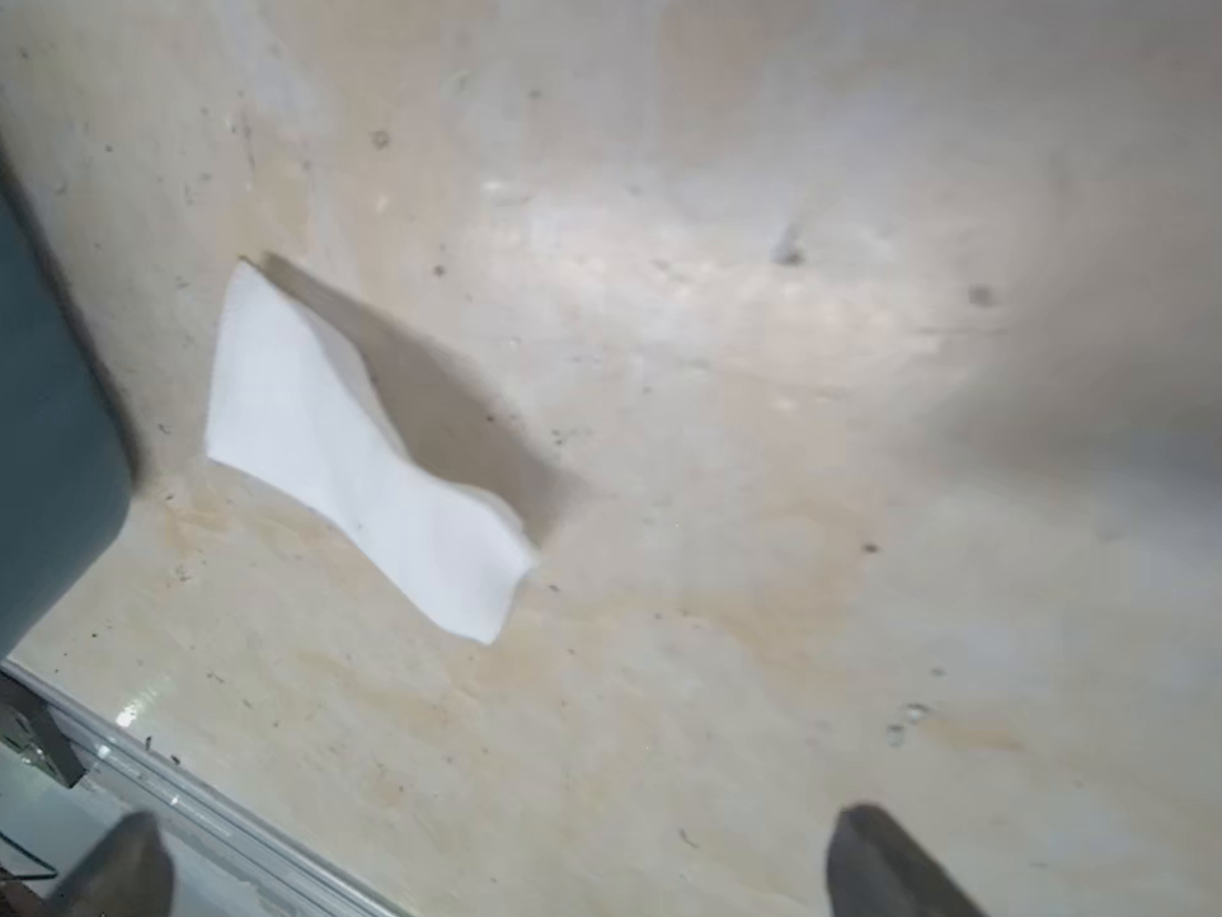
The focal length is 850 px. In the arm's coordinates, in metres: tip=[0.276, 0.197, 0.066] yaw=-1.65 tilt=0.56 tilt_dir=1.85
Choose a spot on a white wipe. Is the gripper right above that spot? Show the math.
White wipe: pixel (296, 417)
Where the gripper would land: (685, 500)
Gap right in the picture ≈ -0.076 m
Gap up in the picture ≈ -0.016 m, ignoring height (the point only appears above the landing spot because of the viewpoint)
Picture right, in the arm's axes = (cos(yaw), sin(yaw)) = (cos(-1.65), sin(-1.65)) = (-0.079, -0.997)
Picture up, in the arm's axes = (-sin(yaw), cos(yaw)) = (0.997, -0.079)
Move = gap right · picture right + gap up · picture up = -0.076 · (-0.079, -0.997) + (-0.016) · (0.997, -0.079) = (-0.010, 0.077) m
Target = tip + move = (0.276, 0.197) + (-0.010, 0.077) = (0.266, 0.274) m
Length of the move = √((-0.010)² + 0.077²) = 0.078 m
Lined up (within 0.02 m)? 0.078 ≥ 0.02, so no
